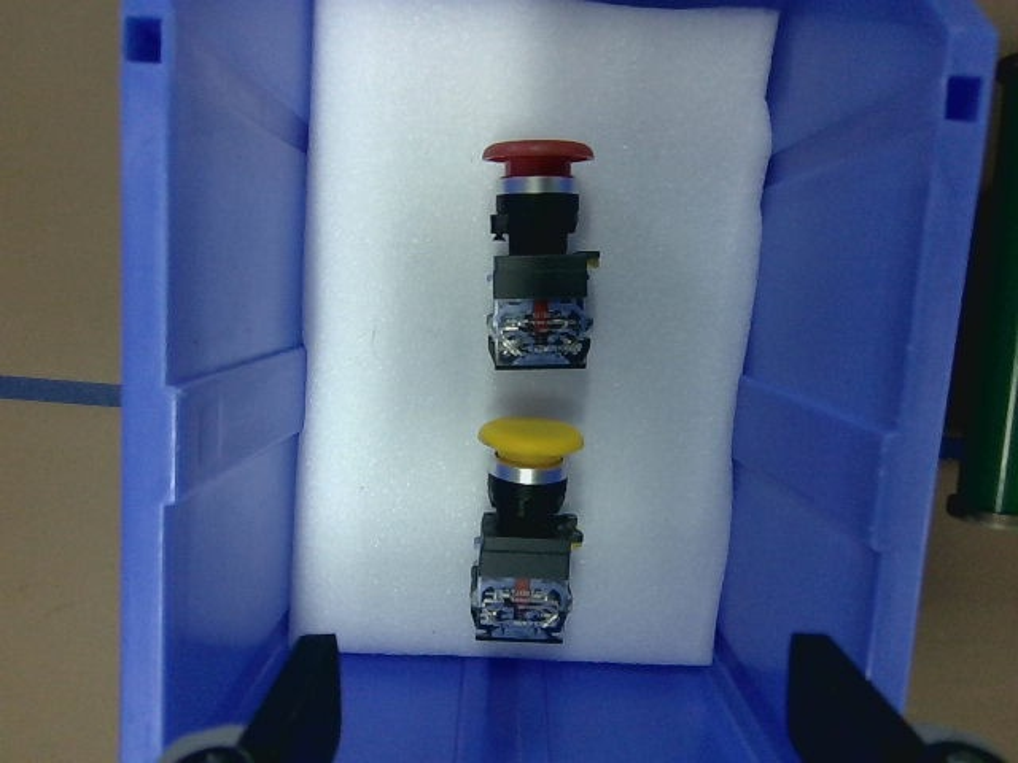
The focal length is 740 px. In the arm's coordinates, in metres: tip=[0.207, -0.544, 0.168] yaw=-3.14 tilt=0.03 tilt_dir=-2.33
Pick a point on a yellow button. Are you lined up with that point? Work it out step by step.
Yellow button: pixel (532, 444)
Spot straight below the gripper: (544, 519)
Gap right in the picture ≈ -0.004 m
Gap up in the picture ≈ 0.028 m
Picture right, in the arm's axes = (cos(yaw), sin(yaw)) = (cos(-3.14), sin(-3.14)) = (-1.000, -0.002)
Picture up, in the arm's axes = (-sin(yaw), cos(yaw)) = (0.002, -1.000)
Move = gap right × picture right + gap up × picture up = -0.004 × (-1.000, -0.002) + 0.028 × (0.002, -1.000) = (0.004, -0.028) m
Goal = tip + move = (0.207, -0.544) + (0.004, -0.028) = (0.211, -0.572) m
Distance to move = √(0.004² + (-0.028)²) = 0.028 m
Lined up (within 0.02 m)? 0.028 ≥ 0.02, so no
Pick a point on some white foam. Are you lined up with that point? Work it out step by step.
White foam: pixel (422, 80)
Spot straight below the gripper: (544, 519)
Gap right in the picture ≈ -0.041 m
Gap up in the picture ≈ 0.160 m
Picture right, in the arm's axes = (cos(yaw), sin(yaw)) = (cos(-3.14), sin(-3.14)) = (-1.000, -0.002)
Picture up, in the arm's axes = (-sin(yaw), cos(yaw)) = (0.002, -1.000)
Move = gap right × picture right + gap up × picture up = -0.041 × (-1.000, -0.002) + 0.160 × (0.002, -1.000) = (0.041, -0.160) m
Goal = tip + move = (0.207, -0.544) + (0.041, -0.160) = (0.248, -0.704) m
Distance to move = √(0.041² + (-0.160)²) = 0.165 m
Lined up (within 0.02 m)? 0.165 ≥ 0.02, so no
